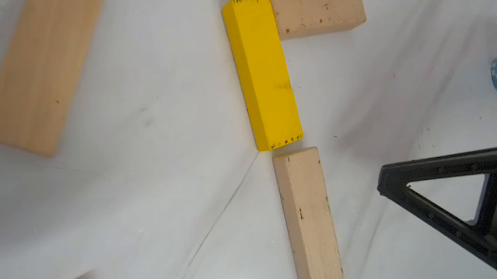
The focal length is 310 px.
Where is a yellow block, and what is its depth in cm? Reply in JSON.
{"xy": [248, 14], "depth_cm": 18.6}
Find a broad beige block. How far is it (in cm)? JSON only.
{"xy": [303, 196], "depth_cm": 19.9}
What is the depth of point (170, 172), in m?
0.175
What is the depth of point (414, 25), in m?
0.290
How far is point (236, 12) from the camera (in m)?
0.183
